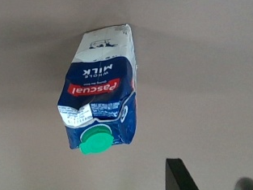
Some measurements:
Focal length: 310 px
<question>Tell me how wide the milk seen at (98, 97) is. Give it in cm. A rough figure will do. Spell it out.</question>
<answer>Eight centimetres</answer>
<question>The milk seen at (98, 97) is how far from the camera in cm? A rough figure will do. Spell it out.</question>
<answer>Thirty-one centimetres</answer>
